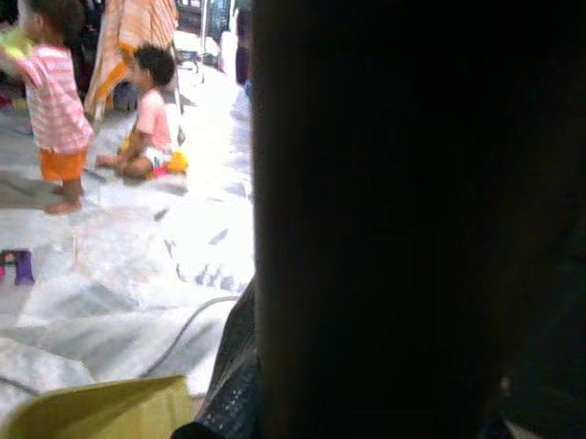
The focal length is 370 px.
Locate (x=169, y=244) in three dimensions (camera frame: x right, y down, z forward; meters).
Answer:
(-0.461, 0.112, 1.402)

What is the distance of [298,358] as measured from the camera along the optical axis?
70 mm

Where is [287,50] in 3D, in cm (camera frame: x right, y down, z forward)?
(-0.1, -2.6, 5.9)

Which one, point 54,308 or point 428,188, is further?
point 54,308

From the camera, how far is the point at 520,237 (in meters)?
0.06

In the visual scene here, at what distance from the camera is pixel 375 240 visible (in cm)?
6.2

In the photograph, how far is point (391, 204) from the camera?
0.06 meters

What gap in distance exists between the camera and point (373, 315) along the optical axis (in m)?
0.07

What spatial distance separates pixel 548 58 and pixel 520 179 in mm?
18

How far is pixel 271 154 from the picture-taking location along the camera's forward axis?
63 mm

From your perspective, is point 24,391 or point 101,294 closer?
point 24,391

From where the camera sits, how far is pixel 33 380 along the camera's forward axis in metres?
0.87

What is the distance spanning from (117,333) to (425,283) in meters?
1.13

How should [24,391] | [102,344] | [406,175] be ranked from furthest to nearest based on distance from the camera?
[102,344] → [24,391] → [406,175]

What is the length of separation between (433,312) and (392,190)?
23 millimetres

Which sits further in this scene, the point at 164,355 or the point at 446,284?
the point at 164,355

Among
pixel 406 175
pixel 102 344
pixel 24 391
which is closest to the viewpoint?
pixel 406 175

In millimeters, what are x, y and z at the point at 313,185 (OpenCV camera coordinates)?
(4, -5, 62)

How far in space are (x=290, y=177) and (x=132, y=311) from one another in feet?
3.86

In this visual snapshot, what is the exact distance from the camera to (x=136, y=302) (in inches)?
44.49

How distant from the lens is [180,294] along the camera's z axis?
1194 millimetres

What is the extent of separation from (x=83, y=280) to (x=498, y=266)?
1316 mm

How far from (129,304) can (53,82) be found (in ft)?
2.45
